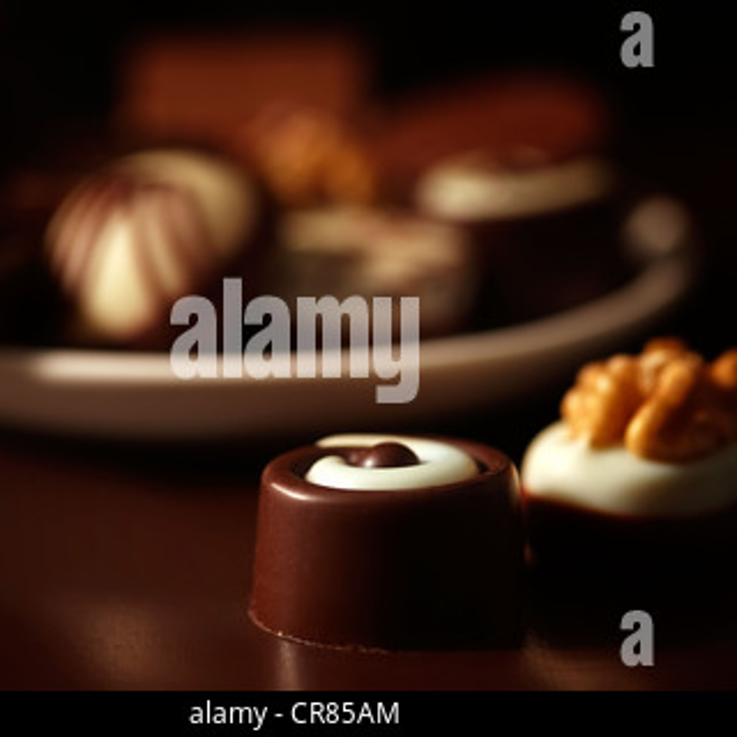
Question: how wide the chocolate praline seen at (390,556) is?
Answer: 28 millimetres

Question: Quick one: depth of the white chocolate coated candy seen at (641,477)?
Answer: 238 millimetres

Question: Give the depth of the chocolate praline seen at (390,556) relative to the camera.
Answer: 224 millimetres

